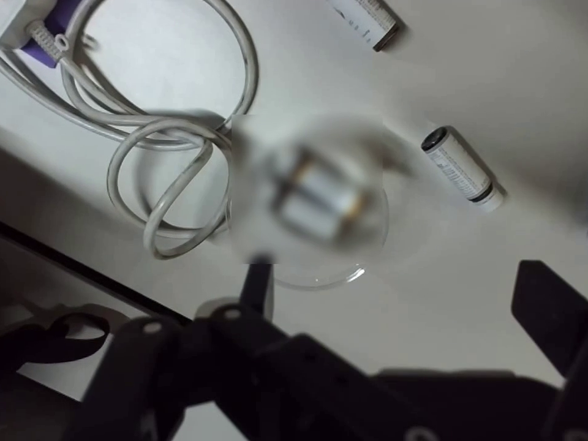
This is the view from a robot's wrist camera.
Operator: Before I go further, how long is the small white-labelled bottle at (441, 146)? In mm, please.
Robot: 82 millimeters
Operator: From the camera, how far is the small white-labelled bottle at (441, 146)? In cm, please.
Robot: 34.6 centimeters
